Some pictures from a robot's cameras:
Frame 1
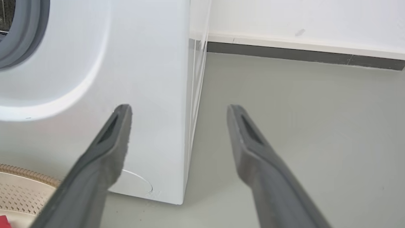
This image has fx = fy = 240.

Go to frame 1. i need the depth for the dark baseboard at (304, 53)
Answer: Around 86.3 centimeters
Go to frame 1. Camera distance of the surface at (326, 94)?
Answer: Around 77.9 centimeters
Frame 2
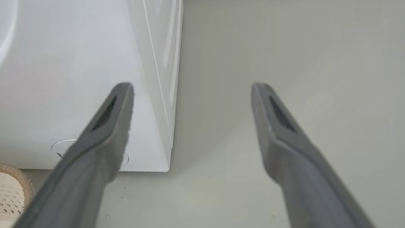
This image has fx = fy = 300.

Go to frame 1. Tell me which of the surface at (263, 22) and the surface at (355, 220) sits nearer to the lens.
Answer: The surface at (355, 220)
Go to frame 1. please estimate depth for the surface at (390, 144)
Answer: Around 66.1 centimeters
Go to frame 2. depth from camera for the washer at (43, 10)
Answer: Around 23.3 centimeters
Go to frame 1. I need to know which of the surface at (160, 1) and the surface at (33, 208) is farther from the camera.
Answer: The surface at (33, 208)
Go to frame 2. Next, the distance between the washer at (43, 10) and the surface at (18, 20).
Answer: Around 2.9 centimeters
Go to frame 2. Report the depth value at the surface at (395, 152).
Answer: Around 54.7 centimeters
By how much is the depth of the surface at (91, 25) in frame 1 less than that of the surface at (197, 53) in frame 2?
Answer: 47.7 centimeters
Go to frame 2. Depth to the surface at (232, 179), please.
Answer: Around 53.2 centimeters
